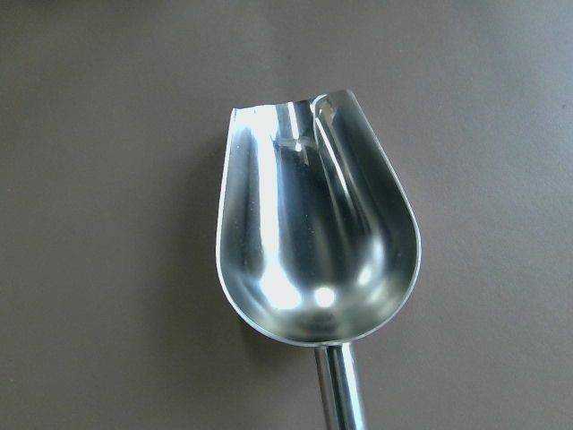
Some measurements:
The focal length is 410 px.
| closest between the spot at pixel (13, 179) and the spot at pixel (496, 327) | The spot at pixel (496, 327). |
